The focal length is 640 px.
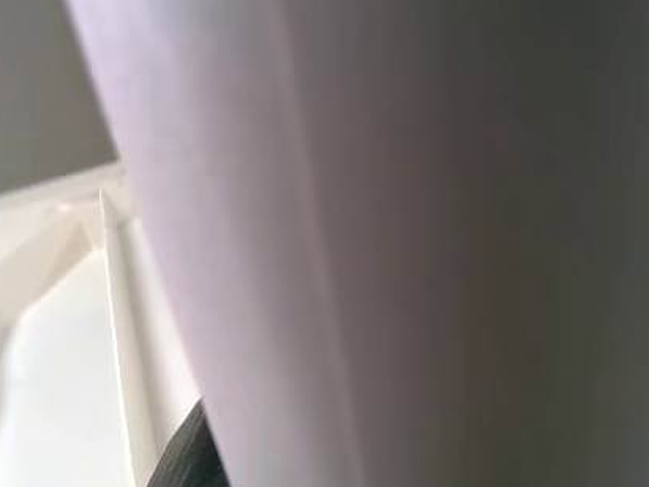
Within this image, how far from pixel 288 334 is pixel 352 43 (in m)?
0.024

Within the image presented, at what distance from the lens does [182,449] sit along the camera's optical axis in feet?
0.227

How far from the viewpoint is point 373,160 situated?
0.045 meters

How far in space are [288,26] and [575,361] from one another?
0.034 meters

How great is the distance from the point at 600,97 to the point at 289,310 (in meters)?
0.029

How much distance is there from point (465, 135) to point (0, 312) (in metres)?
0.333

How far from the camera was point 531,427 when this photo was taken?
53mm

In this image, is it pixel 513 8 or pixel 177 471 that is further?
pixel 177 471

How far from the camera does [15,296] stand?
33.8cm

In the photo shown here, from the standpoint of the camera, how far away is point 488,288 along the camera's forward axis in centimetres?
4.7

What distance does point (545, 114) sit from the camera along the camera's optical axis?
0.042 metres

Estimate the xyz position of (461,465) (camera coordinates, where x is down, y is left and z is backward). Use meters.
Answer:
(0.019, -0.012, -0.055)

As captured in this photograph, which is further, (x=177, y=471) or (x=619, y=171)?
(x=177, y=471)

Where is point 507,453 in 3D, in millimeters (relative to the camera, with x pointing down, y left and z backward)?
(18, -16, -54)

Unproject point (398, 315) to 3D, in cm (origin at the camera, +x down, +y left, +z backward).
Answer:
(0.6, -0.6, -4.9)

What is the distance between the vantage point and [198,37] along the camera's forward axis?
46 millimetres

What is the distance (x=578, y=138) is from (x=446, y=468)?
0.101 feet

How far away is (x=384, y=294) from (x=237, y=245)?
1.2cm

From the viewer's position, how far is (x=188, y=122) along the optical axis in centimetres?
5.0

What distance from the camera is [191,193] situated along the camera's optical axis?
53 mm

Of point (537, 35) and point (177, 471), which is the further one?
point (177, 471)
